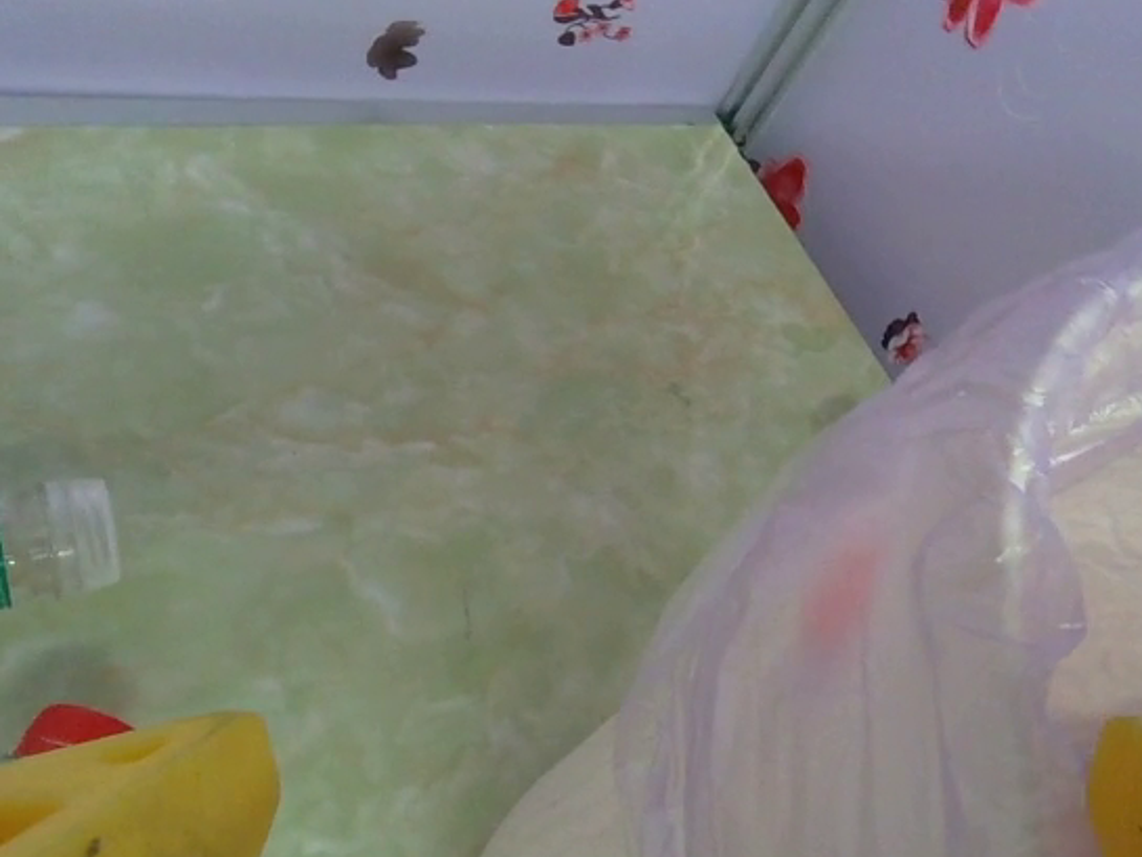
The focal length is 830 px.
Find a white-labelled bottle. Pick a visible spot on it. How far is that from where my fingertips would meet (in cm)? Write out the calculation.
Where the fingertips would meet: pixel (680, 705), depth ≈ 9.5 cm
White-labelled bottle: pixel (57, 526), depth ≈ 27.1 cm
Forward = object depth - fingertip depth = 27.1 - 9.5 = 17.6 cm
Right of the fingertips ≈ -20.5 cm
Down from the fingertips ≈ -0.3 cm
Distance = √(forward² + right² + down²) = √(17.6² + (-20.5)² + (-0.3)²) = 27.0 cm
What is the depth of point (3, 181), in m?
0.372
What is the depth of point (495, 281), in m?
0.475
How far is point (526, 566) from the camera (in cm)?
39.5
